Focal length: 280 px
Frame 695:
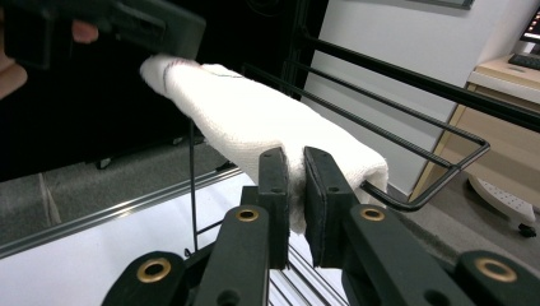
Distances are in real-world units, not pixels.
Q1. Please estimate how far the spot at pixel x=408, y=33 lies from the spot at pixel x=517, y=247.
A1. 1.107m

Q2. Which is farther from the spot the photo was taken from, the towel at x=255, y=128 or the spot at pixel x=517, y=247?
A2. the spot at pixel x=517, y=247

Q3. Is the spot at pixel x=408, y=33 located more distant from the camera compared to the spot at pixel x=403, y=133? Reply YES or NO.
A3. NO

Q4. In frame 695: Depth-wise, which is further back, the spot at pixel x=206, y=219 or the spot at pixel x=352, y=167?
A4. the spot at pixel x=206, y=219

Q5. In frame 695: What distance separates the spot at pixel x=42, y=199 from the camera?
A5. 1.233m

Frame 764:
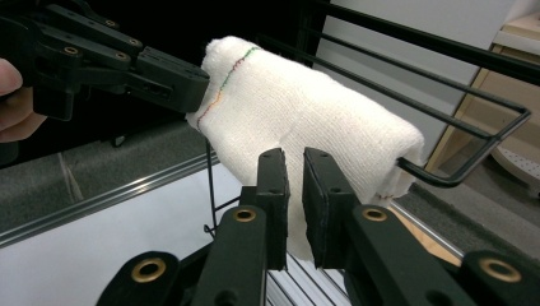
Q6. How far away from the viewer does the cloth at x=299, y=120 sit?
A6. 0.135m

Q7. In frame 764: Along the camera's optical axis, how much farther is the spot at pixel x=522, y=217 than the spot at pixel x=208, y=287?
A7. 1.195m

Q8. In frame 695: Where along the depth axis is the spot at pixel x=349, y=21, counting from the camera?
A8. 1.349m

